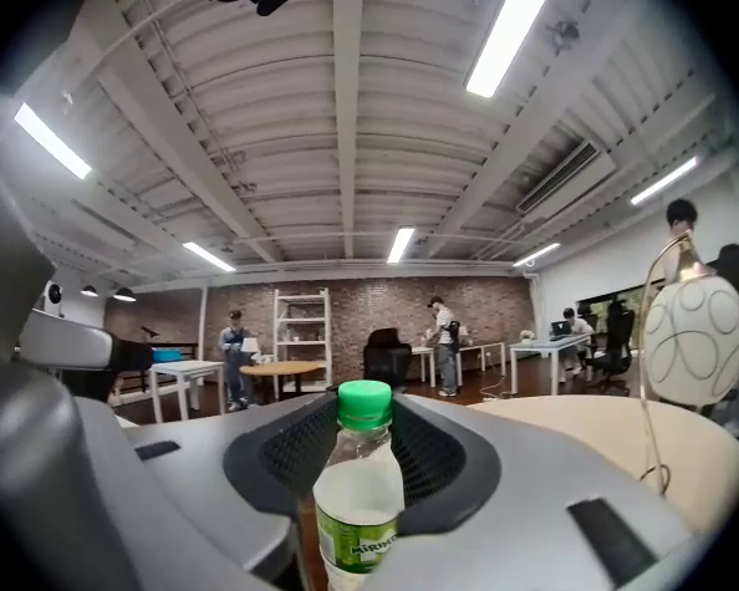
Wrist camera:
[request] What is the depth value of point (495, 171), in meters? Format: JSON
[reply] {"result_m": 1.766}
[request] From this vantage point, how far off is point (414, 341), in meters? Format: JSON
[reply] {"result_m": 4.161}
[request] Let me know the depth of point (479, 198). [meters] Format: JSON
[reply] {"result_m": 2.176}
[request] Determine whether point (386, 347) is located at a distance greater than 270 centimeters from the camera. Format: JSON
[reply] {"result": false}
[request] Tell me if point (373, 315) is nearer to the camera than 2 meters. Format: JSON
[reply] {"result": false}
